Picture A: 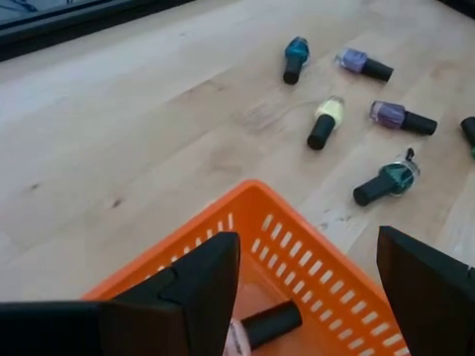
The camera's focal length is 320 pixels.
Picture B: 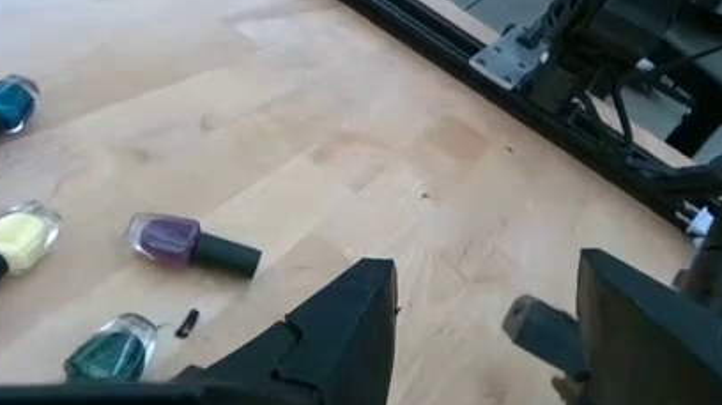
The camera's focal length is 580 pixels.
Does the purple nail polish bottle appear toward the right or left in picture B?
left
